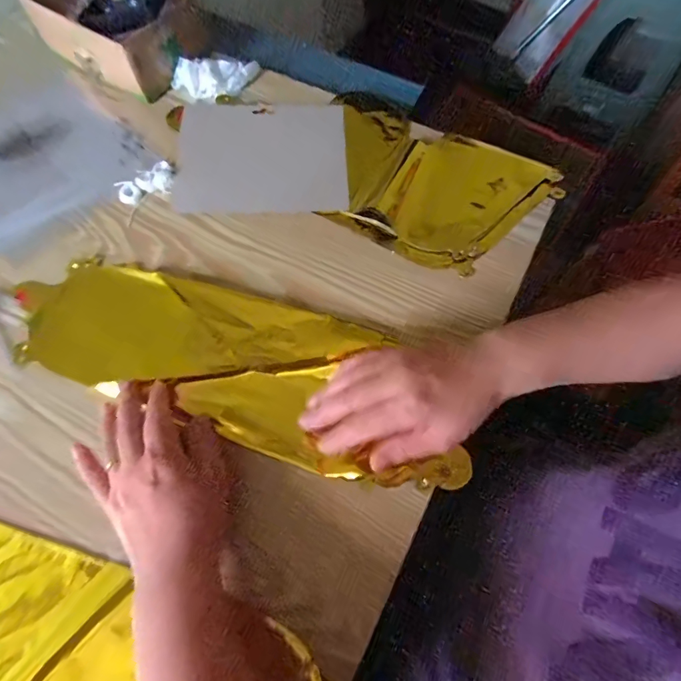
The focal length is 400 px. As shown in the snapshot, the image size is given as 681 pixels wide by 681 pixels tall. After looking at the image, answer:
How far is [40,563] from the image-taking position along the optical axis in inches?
11.76

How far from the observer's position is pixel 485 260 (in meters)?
0.406

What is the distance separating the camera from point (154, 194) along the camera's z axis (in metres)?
0.447

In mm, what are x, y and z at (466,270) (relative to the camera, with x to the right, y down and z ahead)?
(128, -72, 402)

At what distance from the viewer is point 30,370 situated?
1.182ft

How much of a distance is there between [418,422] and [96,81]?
58.7 cm

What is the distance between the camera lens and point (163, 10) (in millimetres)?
472

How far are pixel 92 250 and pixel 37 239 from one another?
0.217ft

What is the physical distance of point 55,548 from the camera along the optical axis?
30.4cm

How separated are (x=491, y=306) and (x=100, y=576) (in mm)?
400

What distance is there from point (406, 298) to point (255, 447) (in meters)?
0.199

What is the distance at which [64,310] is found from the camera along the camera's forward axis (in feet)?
1.257

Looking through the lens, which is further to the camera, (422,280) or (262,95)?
(262,95)

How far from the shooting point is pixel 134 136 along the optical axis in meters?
0.483

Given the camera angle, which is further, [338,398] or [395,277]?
[395,277]

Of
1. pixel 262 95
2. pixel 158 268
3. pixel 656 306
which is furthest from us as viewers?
pixel 262 95

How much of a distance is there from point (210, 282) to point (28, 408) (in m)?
0.193

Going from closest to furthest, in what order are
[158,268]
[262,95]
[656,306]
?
[656,306]
[158,268]
[262,95]

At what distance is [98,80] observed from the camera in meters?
0.509

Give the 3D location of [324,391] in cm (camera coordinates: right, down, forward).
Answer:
(-1.3, 4.1, 32.0)

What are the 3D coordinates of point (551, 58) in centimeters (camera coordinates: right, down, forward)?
(20.0, -26.7, 37.5)

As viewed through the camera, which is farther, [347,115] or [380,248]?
[347,115]

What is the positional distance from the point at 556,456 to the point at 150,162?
52.7 centimetres
